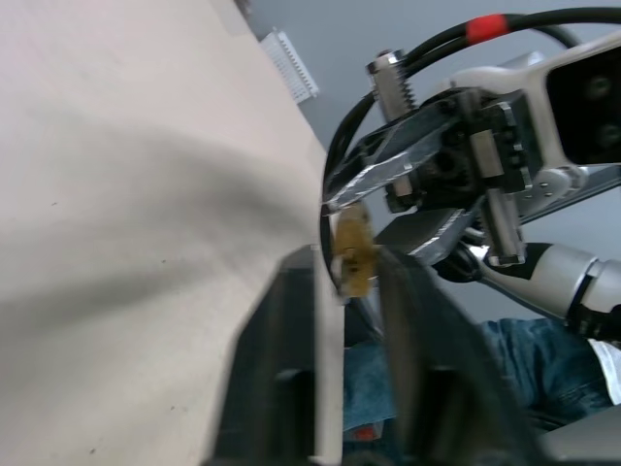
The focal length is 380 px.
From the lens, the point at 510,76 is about 15 cm away.
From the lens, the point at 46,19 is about 20 cm away.
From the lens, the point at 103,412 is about 14 cm away.
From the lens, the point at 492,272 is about 35 cm away.
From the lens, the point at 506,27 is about 16 cm away.
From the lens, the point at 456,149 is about 15 cm away.
